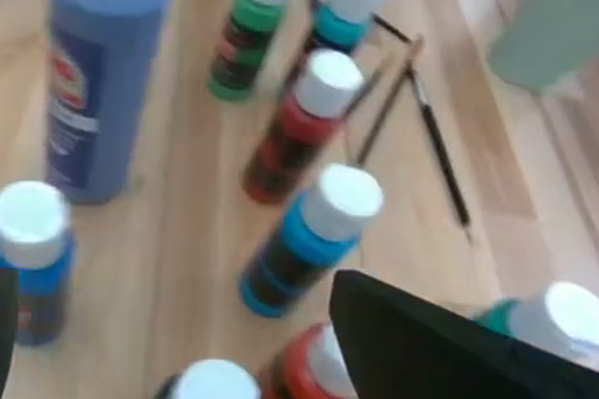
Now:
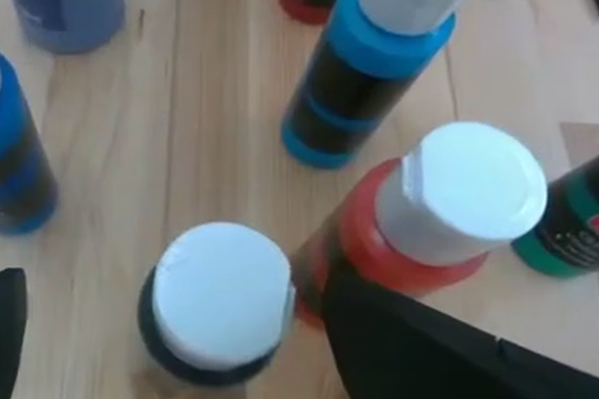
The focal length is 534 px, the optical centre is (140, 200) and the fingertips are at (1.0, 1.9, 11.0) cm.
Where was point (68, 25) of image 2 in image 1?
[88, 186]
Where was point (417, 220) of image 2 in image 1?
[334, 370]
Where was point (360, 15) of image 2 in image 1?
[302, 223]
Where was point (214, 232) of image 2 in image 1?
[214, 365]
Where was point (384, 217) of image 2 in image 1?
[313, 361]
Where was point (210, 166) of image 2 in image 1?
[186, 305]
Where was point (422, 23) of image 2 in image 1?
[341, 236]
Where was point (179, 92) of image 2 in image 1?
[165, 245]
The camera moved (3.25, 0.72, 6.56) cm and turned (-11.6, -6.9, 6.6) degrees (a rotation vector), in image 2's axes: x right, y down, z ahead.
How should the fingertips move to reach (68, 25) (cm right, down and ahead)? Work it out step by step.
Same point in image 1: (88, 186)
Lens distortion: small
With the camera's turn undone = (88, 186) rotated by (11.6, 6.9, -6.6) degrees = (144, 79)
Parallax in x = 144 − 68 = 76 px
Pixels from centre = 144 − 140 = 4 px
Depth = (focal length × move right − pixels from centre × move ahead) / parallax = (534 × 3.25 − 4 × 6.56) / 76 = (1735.5 − 26.24) / 76 = 1709.26 / 76 = 22.5 cm
Right of the camera = (x − centre x) × depth / focal length = (68 − 140) × 22.5 / 534 = -3.0 cm
Down from the camera = (y − centre y) × depth / focal length = (25 − 200) × 22.5 / 534 = -7.4 cm
From the fingertips = (right, down, depth) − fingertips = (-3.0, -7.4, 22.5) − (1.0, 1.9, 11.0) = (-4.0, -9.3, 11.5) cm
Would closing now pinch that exact spot? no
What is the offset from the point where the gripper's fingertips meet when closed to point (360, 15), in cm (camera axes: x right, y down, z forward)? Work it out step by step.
Same point in image 1: (302, 223)
Lens distortion: small
With the camera's turn undone = (302, 223) rotated by (11.6, 6.9, -6.6) degrees = (374, 89)
Parallax in y = 89 − 15 = 74 px
Pixels from centre = 89 − 200 = -111 px
Depth = (focal length × move down − pixels from centre × move ahead) / parallax = (534 × 0.72 − (-111) × 6.56) / 74 = (384.48 − (-728.16)) / 74 = 1112.64 / 74 = 15.0 cm
Right of the camera = (x − centre x) × depth / focal length = (360 − 140) × 15.0 / 534 = 6.2 cm
Down from the camera = (y − centre y) × depth / focal length = (15 − 200) × 15.0 / 534 = -5.2 cm
From the fingertips = (right, down, depth) − fingertips = (6.2, -5.2, 15.0) − (1.0, 1.9, 11.0) = (5.2, -7.1, 4.0) cm
Would closing now pinch that exact spot? no
